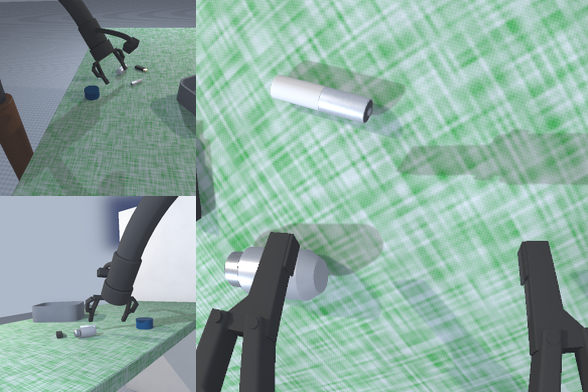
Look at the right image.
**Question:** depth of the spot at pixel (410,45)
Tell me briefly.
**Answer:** The spot at pixel (410,45) appears at a camera distance of 5.4 in.

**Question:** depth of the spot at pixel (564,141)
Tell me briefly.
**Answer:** The spot at pixel (564,141) appears at a camera distance of 5.3 in.

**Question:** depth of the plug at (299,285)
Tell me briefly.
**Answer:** The plug at (299,285) appears at a camera distance of 6.3 in.

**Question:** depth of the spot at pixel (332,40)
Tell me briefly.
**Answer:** The spot at pixel (332,40) appears at a camera distance of 5.7 in.

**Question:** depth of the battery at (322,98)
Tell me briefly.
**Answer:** The battery at (322,98) appears at a camera distance of 5.6 in.

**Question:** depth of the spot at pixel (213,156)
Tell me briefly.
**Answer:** The spot at pixel (213,156) appears at a camera distance of 7.0 in.

